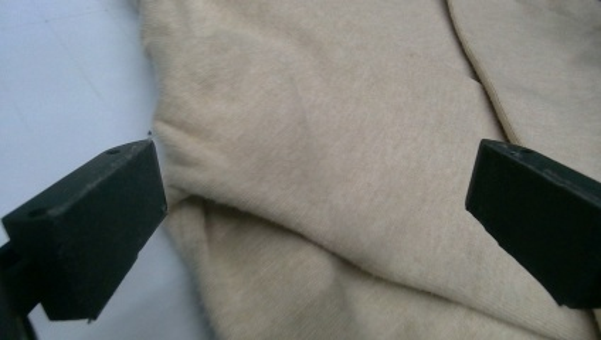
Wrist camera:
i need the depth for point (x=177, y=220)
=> 12.2 centimetres
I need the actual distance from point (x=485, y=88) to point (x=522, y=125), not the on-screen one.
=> 3.7 centimetres
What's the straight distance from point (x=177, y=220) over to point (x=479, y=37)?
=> 26.8 centimetres
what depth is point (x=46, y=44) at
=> 15.6 centimetres
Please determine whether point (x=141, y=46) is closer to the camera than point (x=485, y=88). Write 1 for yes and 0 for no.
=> 1
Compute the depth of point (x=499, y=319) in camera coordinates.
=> 12.6 centimetres
